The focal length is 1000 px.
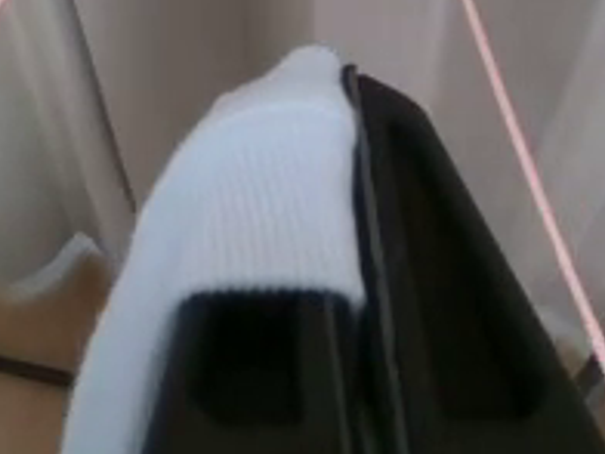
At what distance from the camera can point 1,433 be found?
131.8 cm

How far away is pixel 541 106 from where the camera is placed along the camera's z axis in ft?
2.732

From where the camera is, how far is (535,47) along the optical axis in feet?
2.562

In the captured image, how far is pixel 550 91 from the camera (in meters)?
0.803

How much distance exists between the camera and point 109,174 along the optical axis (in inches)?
40.85
